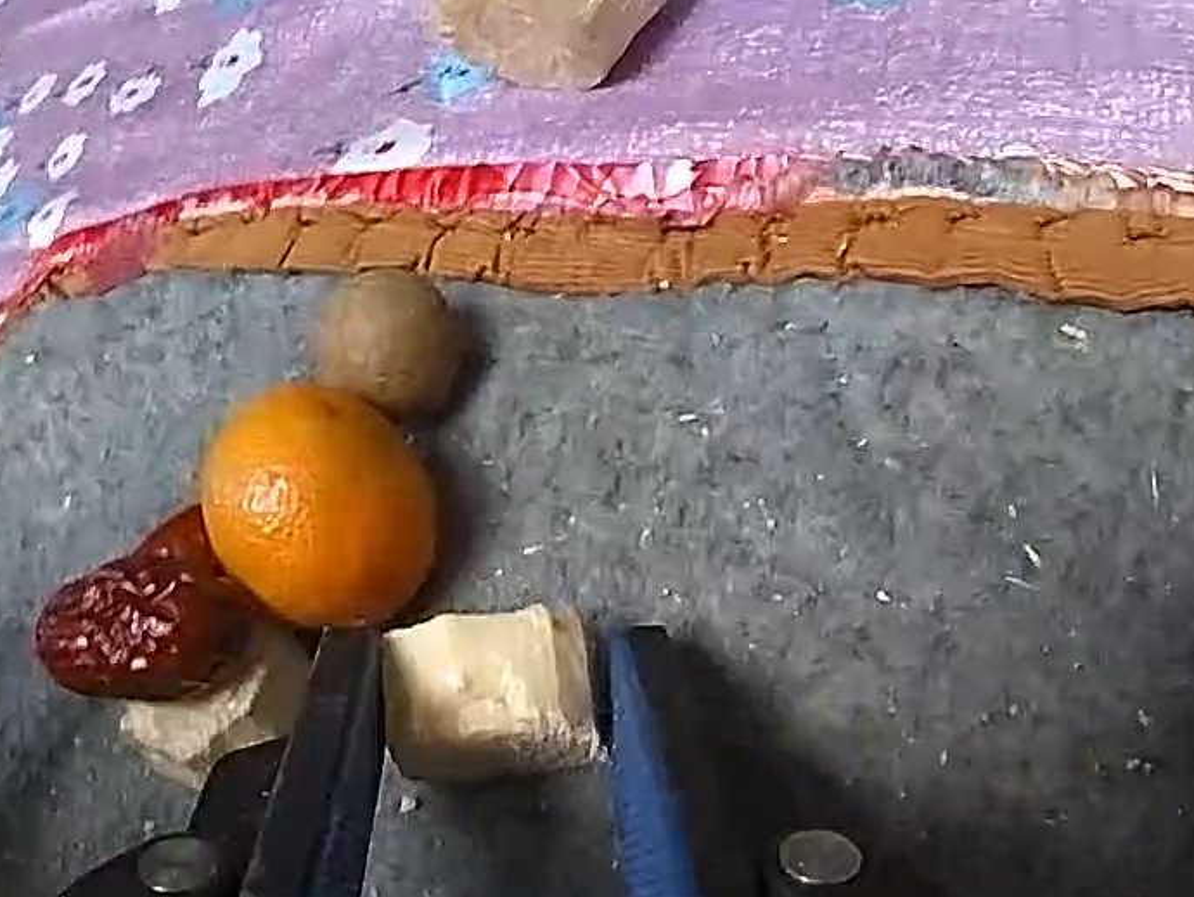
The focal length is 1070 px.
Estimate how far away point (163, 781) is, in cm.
14.7
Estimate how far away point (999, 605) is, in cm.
11.1
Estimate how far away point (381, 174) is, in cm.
19.6
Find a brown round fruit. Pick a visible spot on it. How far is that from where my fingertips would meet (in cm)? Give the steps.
Where the fingertips would meet: at (495, 680), depth ≈ 12.9 cm
Brown round fruit: at (386, 333), depth ≈ 15.2 cm
Ahead = object depth − fingertip depth = 15.2 − 12.9 = 2.3 cm
Right of the fingertips ≈ -1.5 cm
Down from the fingertips ≈ -4.4 cm
Straight-line distance = √(ahead² + right² + down²) = √(2.3² + (-1.5)² + (-4.4)²) = 5.2 cm
